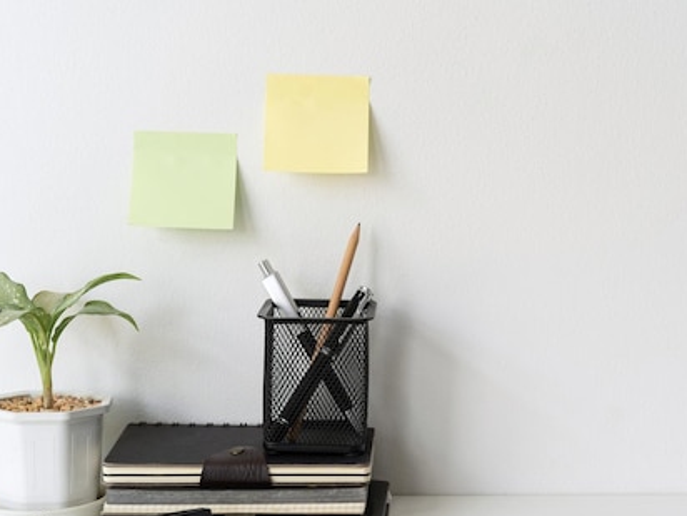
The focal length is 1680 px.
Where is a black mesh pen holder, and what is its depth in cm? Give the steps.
Pixel: (315, 379)
Edges: (315, 299), (315, 451)
Size in the image = 451 - 299 = 152 px
Real size ~ 10.7 cm
Depth = focal length * real size / size in the image = 1680 * 10.7 / 152 = 118.3 cm
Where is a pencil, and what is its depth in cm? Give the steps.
Pixel: (330, 314)
Edges: (290, 441), (359, 222)
Size in the image = sqrt((359 - 290)**2 + (441 - 222)**2) = 230 px
Real size ~ 16.4 cm
Depth = focal length * real size / size in the image = 1680 * 16.4 / 230 = 119.8 cm
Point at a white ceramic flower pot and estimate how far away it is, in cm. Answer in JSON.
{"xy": [45, 455], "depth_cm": 116.4}
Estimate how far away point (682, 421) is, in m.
1.289
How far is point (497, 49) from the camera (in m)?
1.240
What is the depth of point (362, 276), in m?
1.251
